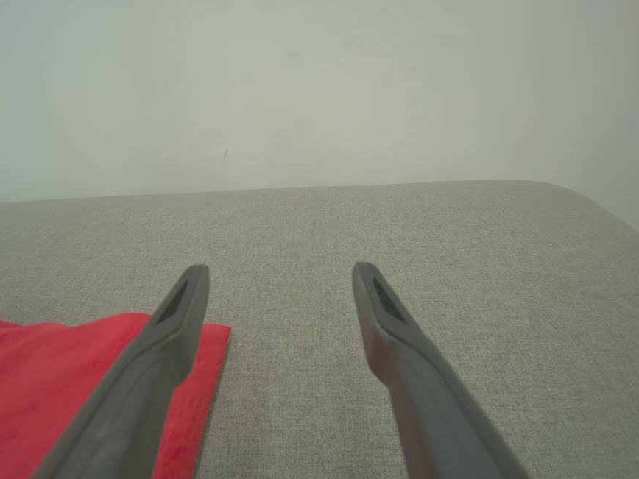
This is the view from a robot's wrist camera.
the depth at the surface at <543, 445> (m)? About 0.181 m
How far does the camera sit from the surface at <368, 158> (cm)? About 60.7 cm
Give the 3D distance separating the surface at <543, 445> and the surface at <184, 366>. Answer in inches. About 7.5 in
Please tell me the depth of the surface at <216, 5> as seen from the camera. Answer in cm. About 50.1 cm
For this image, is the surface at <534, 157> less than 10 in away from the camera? No
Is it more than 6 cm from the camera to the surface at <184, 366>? Yes
